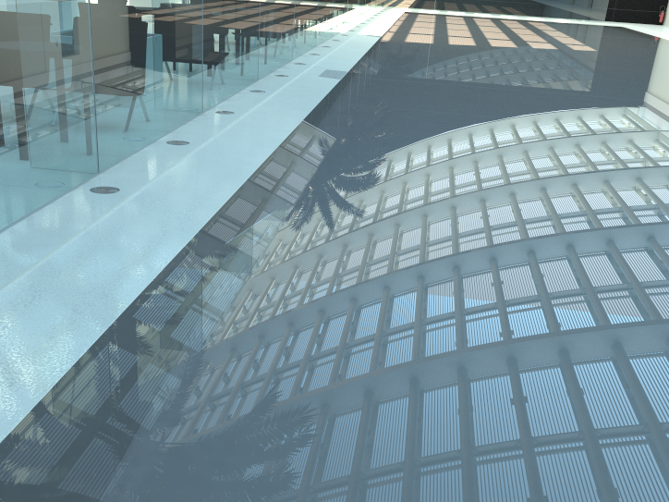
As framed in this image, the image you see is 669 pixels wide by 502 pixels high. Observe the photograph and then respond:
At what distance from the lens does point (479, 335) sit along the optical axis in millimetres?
3712

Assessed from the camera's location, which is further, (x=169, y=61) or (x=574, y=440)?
(x=169, y=61)

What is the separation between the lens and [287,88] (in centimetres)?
1089

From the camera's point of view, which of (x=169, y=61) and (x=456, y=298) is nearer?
(x=456, y=298)

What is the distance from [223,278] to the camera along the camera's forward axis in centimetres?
416

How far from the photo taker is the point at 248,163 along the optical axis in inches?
264

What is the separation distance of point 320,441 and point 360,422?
0.69ft

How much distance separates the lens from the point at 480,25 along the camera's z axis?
2861 cm

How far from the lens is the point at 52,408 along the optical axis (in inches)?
110

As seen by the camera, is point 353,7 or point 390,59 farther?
point 353,7

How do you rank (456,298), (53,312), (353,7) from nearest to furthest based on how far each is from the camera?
(53,312) → (456,298) → (353,7)

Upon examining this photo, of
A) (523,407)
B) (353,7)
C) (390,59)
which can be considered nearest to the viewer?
(523,407)

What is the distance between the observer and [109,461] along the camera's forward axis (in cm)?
250

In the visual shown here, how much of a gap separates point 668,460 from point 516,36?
22855 mm

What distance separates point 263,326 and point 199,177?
8.93ft

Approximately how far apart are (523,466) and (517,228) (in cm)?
295

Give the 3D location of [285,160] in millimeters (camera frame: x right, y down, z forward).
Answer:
(-418, -745, 6920)

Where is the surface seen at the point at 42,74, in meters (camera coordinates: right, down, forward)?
(-1.72, -1.03, 4.88)

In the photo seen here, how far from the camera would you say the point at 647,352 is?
3663 millimetres

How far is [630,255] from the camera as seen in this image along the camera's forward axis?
5.05 meters

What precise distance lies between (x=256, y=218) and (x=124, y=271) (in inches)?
50.6

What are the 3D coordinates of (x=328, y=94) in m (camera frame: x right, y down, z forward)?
(-0.09, -1.98, 10.76)

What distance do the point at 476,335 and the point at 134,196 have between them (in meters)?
2.73
